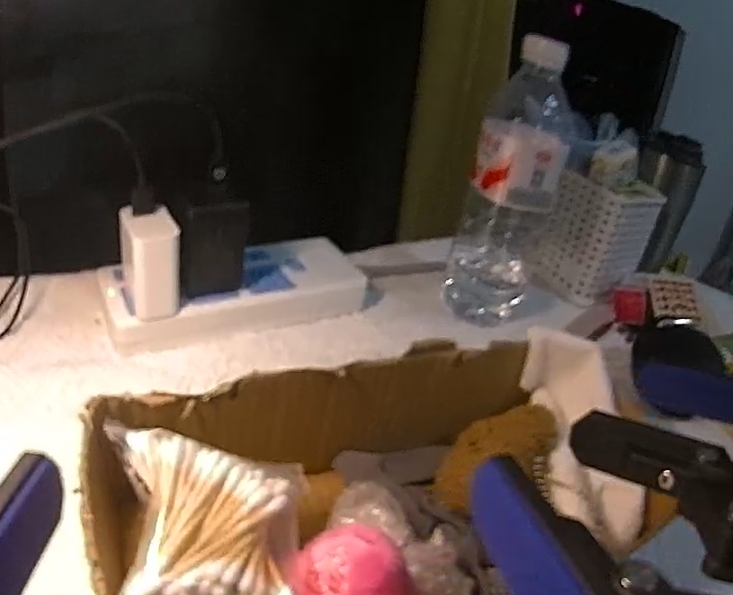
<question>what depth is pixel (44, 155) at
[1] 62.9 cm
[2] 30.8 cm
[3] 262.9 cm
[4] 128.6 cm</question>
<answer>1</answer>
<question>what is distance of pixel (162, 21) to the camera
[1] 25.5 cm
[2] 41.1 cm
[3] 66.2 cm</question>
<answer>3</answer>
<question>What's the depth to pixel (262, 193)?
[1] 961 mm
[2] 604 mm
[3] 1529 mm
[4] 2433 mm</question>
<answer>1</answer>
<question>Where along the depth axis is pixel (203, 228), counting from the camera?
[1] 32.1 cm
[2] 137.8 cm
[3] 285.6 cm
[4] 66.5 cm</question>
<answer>1</answer>
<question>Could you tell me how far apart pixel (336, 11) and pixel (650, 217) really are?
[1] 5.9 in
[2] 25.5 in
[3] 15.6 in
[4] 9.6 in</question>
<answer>2</answer>
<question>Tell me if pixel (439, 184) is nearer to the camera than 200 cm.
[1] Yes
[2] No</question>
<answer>1</answer>
